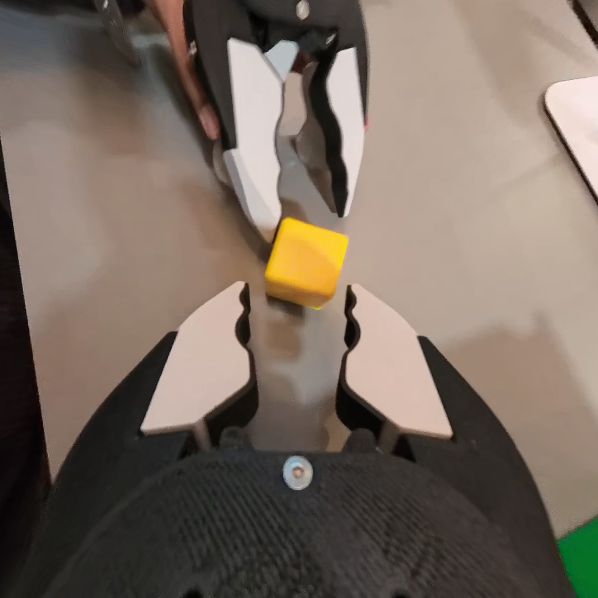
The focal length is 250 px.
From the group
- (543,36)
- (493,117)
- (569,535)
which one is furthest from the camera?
(543,36)

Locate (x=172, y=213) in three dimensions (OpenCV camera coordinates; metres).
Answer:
(-0.094, -0.063, 0.185)

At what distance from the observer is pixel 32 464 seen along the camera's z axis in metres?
0.180

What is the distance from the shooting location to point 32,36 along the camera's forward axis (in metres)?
0.200

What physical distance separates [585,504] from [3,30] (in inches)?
22.06

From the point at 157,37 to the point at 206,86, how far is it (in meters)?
0.186

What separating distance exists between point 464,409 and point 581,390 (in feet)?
0.715

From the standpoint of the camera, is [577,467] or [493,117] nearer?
[577,467]

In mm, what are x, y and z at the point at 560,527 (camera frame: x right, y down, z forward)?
(177, 154, 170)

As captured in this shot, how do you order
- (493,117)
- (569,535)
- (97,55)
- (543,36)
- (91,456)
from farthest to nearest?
(543,36)
(493,117)
(97,55)
(569,535)
(91,456)

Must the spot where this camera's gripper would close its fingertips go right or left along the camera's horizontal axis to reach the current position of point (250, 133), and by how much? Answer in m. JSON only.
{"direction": "left", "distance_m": 0.024}

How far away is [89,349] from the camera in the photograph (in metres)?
0.160

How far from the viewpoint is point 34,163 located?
0.180 m

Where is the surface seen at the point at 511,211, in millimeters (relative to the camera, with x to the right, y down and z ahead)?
(188, -77, 222)

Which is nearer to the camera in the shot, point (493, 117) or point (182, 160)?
point (182, 160)

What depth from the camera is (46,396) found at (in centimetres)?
15.2

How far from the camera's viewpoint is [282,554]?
0.133 ft

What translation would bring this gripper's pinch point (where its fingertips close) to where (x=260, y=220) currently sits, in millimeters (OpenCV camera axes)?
(-22, -39, 3)

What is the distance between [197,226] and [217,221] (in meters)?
0.015

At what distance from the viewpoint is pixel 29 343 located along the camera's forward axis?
0.171 metres

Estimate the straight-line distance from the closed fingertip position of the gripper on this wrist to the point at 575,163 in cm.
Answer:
31.0

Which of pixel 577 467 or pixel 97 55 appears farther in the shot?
pixel 97 55

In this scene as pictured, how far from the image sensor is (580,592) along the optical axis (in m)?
0.136

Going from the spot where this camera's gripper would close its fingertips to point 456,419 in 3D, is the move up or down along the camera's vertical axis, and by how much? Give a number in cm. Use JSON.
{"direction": "down", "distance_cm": 3.8}

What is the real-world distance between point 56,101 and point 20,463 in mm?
266

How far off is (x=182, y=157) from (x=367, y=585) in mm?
242

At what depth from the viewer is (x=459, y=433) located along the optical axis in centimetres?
6.2
